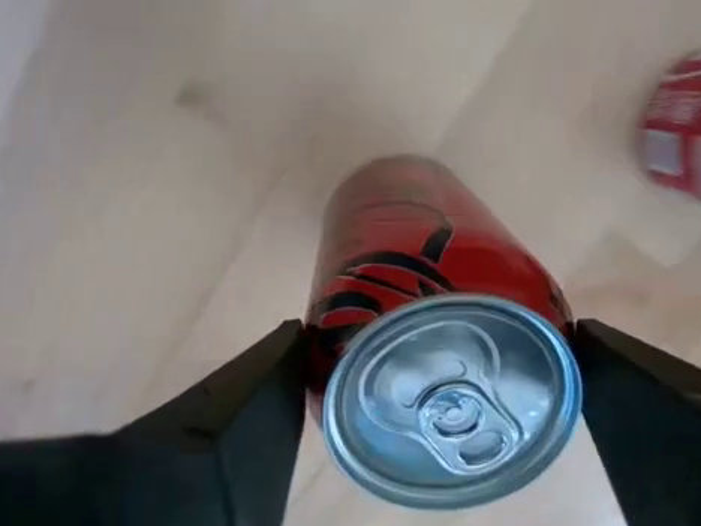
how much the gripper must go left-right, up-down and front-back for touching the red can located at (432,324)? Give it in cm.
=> To get to the red can located at (432,324): 0.3 cm to the left, 1.4 cm up and 1.4 cm back.
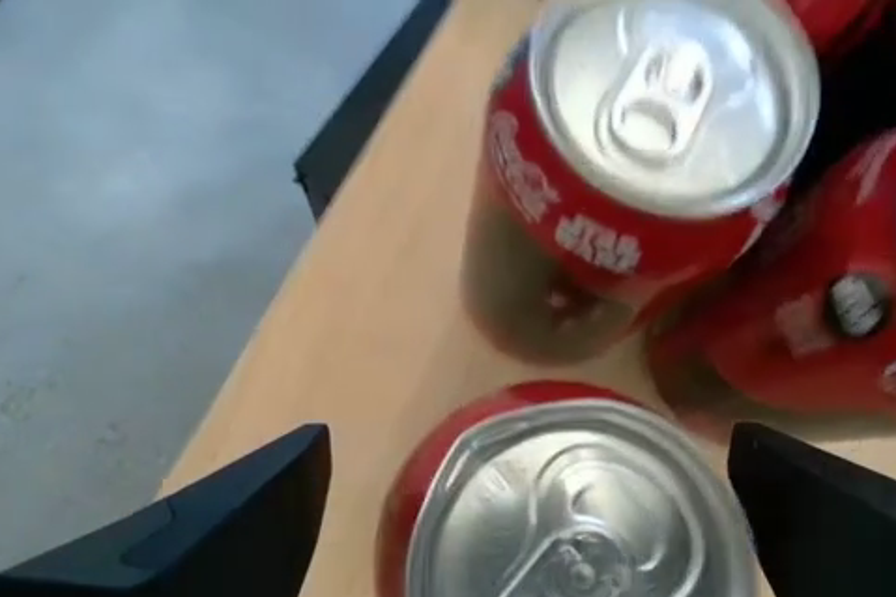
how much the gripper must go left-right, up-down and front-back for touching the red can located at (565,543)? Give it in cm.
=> To get to the red can located at (565,543): 0.4 cm to the right, 0.2 cm down and 2.3 cm back.
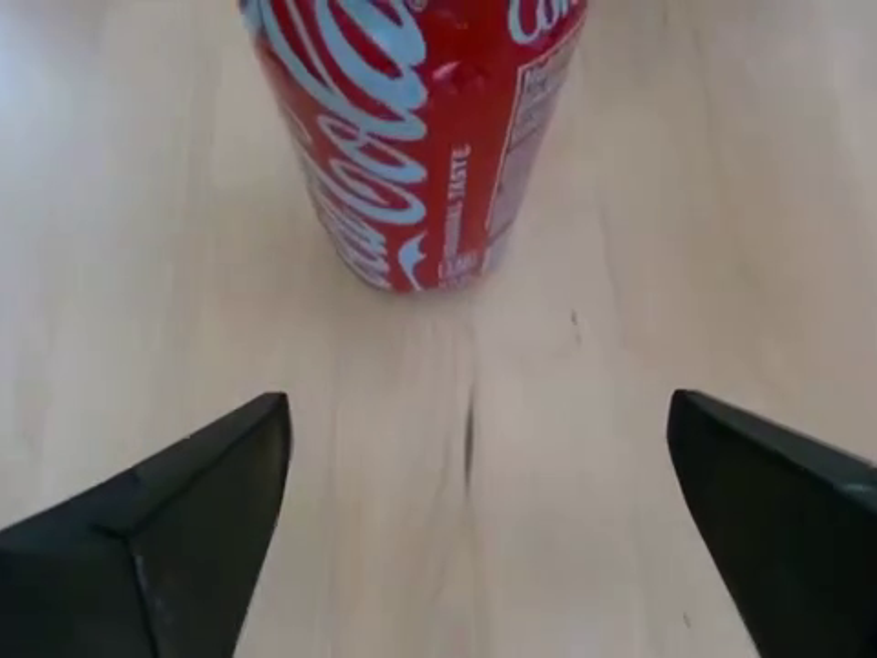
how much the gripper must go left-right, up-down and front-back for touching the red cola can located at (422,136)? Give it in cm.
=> To get to the red cola can located at (422,136): 1.0 cm to the left, 5.0 cm up and 2.1 cm forward.
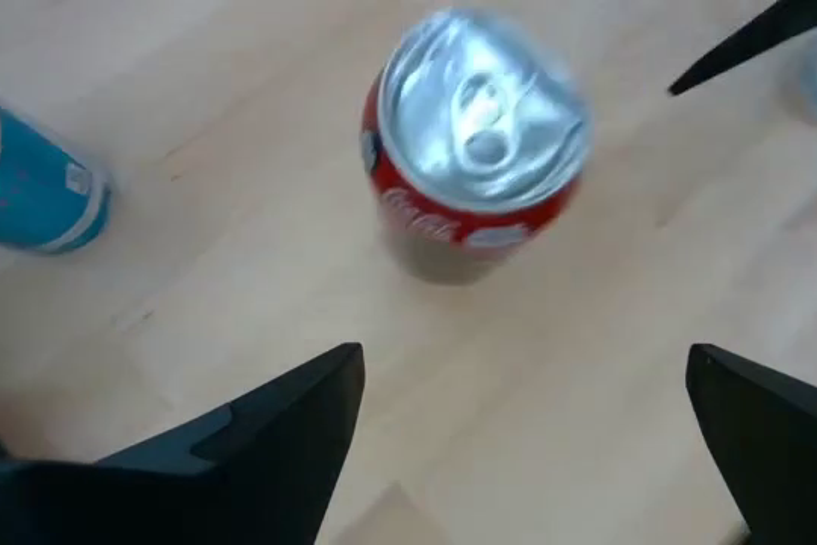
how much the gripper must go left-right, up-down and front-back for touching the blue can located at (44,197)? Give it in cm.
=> To get to the blue can located at (44,197): 17.8 cm to the left, 2.1 cm up and 8.9 cm forward.
